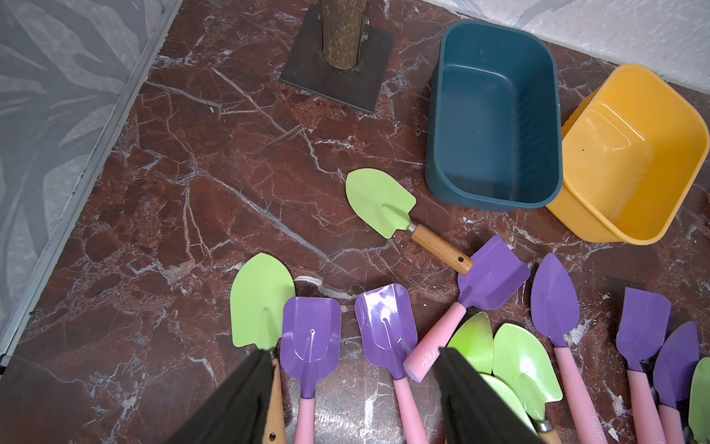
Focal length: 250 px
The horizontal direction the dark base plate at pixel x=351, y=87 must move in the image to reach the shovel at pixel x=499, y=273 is right.
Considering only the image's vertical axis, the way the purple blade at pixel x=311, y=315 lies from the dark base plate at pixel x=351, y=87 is down.
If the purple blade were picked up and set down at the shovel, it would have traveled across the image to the right.
